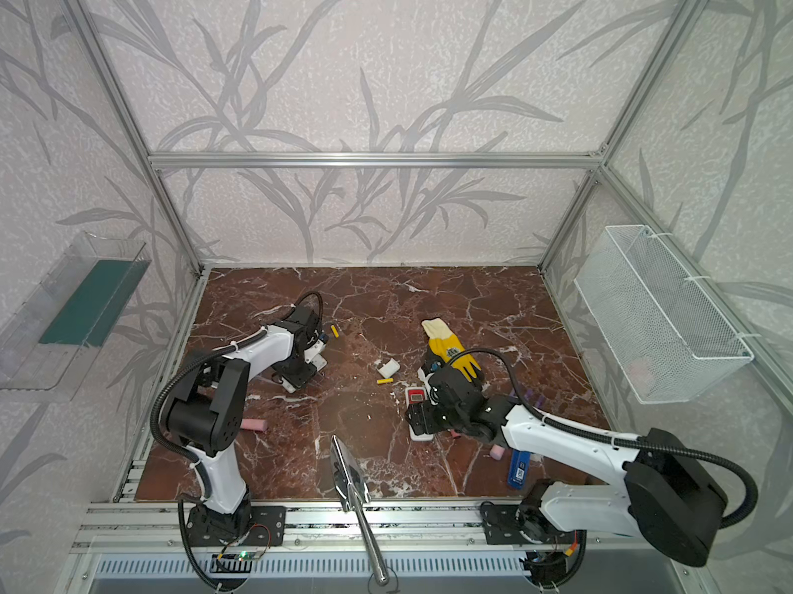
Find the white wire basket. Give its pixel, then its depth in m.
(647, 334), 0.818 m
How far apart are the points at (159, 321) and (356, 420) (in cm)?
65.2
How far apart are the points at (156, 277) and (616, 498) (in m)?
1.15
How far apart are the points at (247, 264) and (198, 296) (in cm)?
19.6
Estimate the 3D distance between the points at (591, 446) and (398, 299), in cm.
72.2
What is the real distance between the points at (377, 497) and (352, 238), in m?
0.76
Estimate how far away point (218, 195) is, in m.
1.08
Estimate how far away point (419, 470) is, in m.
0.83
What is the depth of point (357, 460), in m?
0.85
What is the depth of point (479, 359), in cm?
101.8
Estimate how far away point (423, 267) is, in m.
1.25
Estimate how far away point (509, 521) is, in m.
0.76
